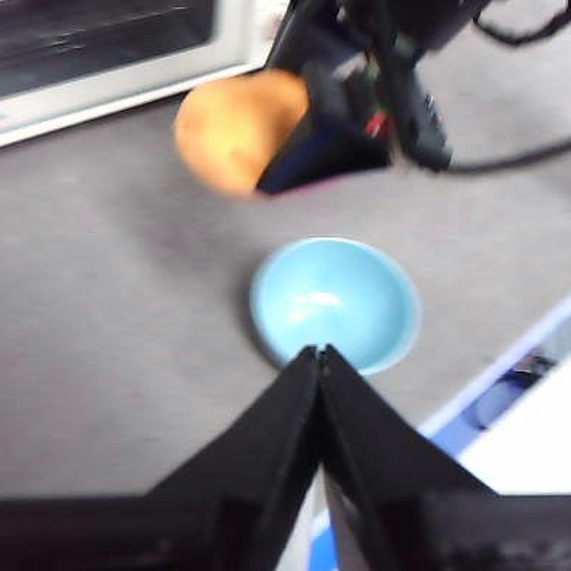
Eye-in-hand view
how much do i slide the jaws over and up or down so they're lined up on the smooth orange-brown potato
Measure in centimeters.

4.4 to the left, 0.5 up

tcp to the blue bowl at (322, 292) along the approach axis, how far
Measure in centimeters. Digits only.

38.1

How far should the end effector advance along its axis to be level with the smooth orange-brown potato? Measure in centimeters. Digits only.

23.7

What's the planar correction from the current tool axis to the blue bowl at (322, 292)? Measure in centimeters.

0.2 to the right, 16.1 down

